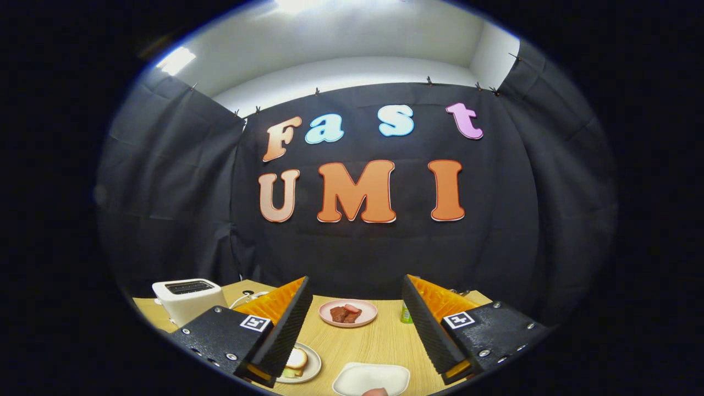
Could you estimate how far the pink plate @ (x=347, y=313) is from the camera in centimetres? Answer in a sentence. Along the camera's viewing axis, the pink plate @ (x=347, y=313) is 49.6 centimetres out.
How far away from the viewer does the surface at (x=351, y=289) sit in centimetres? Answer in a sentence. From the lens, the surface at (x=351, y=289) is about 76.7 centimetres away.
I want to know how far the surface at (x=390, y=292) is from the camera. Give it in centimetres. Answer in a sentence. Seen from the camera, the surface at (x=390, y=292) lies at a depth of 72.4 centimetres.
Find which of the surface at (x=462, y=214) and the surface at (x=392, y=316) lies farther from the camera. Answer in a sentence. Checking the surface at (x=462, y=214) against the surface at (x=392, y=316), the farther from the camera turns out to be the surface at (x=462, y=214).
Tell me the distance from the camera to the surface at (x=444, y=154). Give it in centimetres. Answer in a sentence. Judging by eye, the surface at (x=444, y=154) is 81.7 centimetres from the camera.
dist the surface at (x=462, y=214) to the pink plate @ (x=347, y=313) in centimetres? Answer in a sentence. Measured in 3D, the distance from the surface at (x=462, y=214) to the pink plate @ (x=347, y=313) is 67.8 centimetres.
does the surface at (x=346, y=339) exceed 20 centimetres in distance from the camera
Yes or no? Yes.
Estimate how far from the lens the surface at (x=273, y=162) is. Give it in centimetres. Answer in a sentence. The distance between the lens and the surface at (x=273, y=162) is 105.2 centimetres.
